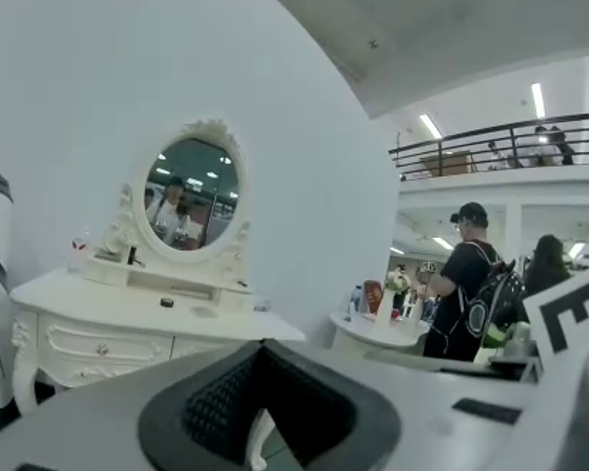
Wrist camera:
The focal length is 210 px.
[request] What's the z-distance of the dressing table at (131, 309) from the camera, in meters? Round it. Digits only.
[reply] 0.54
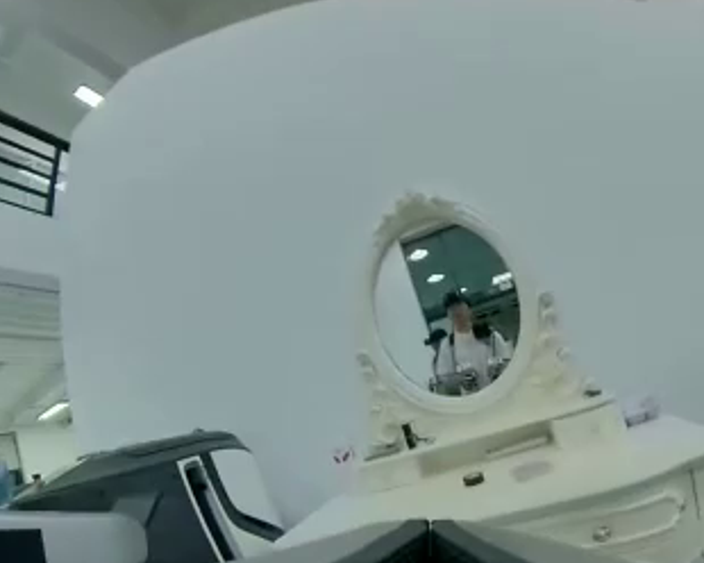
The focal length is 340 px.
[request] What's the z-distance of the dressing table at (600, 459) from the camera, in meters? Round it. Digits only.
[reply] 0.52
